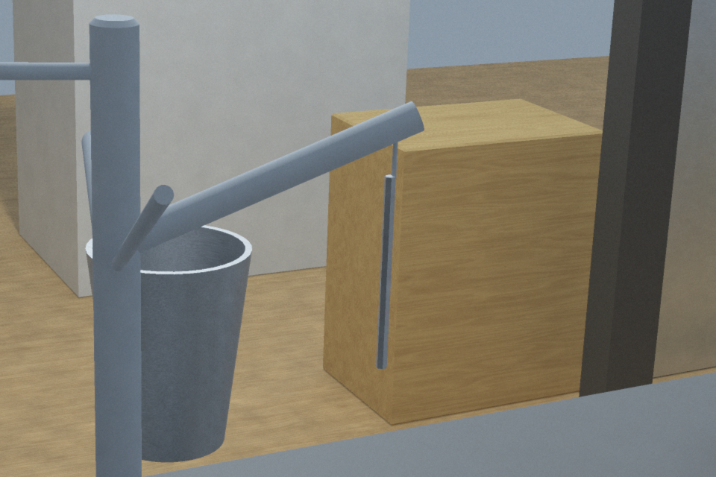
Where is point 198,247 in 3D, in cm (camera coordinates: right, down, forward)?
(-7.7, 0.4, 73.8)

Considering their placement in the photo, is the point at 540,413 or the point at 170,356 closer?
the point at 170,356

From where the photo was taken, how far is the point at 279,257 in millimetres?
3505

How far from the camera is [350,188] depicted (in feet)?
9.163

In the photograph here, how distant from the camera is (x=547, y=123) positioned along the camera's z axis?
2815 mm

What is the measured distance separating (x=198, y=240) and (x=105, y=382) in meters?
0.182

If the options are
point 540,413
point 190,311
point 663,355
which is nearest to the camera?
point 190,311

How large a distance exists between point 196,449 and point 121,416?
14.7 centimetres

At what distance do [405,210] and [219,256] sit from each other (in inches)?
74.83

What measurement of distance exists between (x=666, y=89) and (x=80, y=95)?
1.266 metres

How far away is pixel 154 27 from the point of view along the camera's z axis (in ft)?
10.527

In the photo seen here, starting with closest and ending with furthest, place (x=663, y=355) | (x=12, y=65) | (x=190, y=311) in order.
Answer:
(x=12, y=65) < (x=190, y=311) < (x=663, y=355)

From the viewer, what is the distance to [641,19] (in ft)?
8.046

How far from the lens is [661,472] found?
816mm

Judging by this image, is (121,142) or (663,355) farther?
(663,355)

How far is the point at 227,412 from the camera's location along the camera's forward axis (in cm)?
72.4

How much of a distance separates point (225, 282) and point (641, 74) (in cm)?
189.4

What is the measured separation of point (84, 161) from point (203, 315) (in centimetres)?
8.7

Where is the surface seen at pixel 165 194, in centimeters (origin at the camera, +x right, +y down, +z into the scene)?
(-4.8, -1.1, 38.2)

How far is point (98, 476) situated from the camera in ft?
1.900

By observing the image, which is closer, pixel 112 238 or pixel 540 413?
pixel 112 238

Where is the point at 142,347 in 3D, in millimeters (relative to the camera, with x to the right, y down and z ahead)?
(-96, 49, 685)

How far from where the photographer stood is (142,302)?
67.5 centimetres
